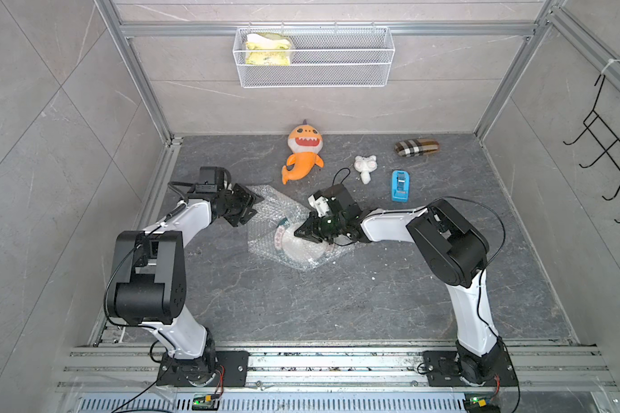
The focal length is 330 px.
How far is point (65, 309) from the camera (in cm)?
77.4
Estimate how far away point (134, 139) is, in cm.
103.9
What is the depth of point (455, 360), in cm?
74.9
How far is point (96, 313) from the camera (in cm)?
88.2
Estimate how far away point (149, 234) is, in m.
0.50
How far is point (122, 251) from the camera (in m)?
0.48
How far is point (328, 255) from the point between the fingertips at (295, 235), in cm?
11.5
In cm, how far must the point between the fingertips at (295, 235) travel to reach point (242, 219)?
17.8
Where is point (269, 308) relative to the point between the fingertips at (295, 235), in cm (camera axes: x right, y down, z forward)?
-6.2, 16.2, -11.3
